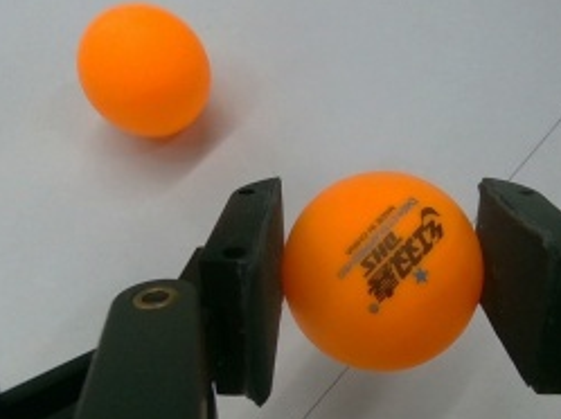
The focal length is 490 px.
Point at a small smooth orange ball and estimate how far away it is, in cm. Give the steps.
Location: (140, 52)
Opposite edges: (101, 112), (189, 25)
Size in the image = √((189 - 101)² + (112 - 25)²) = 124 px
Real size ≈ 3.8 cm
Distance = focal length · real size / size in the image = 490 · 3.8 / 124 = 15.0 cm
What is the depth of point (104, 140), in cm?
17.0
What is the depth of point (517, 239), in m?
0.09
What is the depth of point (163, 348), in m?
0.07
